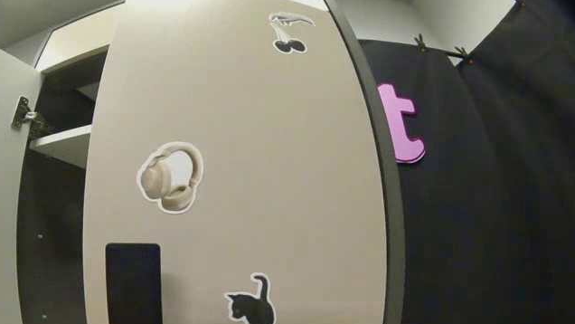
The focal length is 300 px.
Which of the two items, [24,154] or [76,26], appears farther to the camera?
[76,26]

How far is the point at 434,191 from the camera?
72.6 centimetres

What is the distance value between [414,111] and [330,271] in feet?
2.451

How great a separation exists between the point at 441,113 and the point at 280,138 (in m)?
0.764

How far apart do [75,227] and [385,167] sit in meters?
0.529

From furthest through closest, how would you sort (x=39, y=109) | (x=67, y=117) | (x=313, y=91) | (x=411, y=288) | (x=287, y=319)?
(x=411, y=288) > (x=67, y=117) > (x=39, y=109) > (x=313, y=91) > (x=287, y=319)

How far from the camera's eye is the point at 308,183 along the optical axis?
0.807 ft

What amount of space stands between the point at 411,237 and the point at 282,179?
594 mm

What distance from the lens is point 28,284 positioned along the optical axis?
0.869 ft

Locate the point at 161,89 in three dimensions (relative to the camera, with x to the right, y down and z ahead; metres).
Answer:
(-0.112, -0.082, 0.246)

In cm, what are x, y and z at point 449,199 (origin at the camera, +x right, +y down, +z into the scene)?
(46.2, 8.8, 71.2)

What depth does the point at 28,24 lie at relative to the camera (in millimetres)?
1327

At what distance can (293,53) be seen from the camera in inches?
11.64

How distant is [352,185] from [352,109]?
0.288 feet

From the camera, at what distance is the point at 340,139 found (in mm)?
268

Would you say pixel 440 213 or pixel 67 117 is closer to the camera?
pixel 67 117

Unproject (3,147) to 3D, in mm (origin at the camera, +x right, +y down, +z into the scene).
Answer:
(-389, -51, 261)

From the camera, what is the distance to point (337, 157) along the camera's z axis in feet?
0.856

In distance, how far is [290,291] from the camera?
0.691ft

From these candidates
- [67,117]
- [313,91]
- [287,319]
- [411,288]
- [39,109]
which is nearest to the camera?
[287,319]

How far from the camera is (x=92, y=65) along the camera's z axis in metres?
0.391

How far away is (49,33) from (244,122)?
1.754ft

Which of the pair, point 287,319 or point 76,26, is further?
point 76,26
